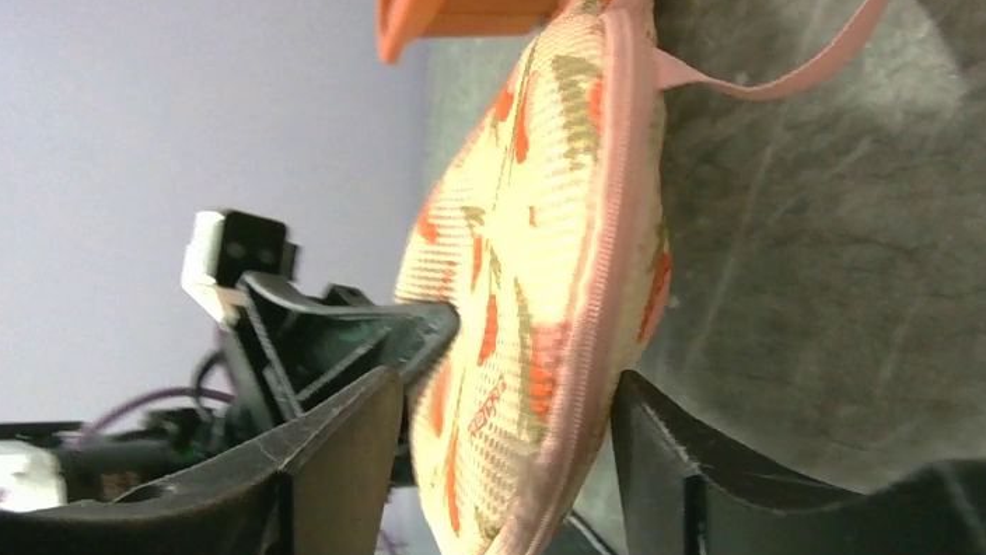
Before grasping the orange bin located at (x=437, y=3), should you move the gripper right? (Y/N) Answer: N.
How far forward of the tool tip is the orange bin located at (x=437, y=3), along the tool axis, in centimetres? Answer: 22.9 centimetres.
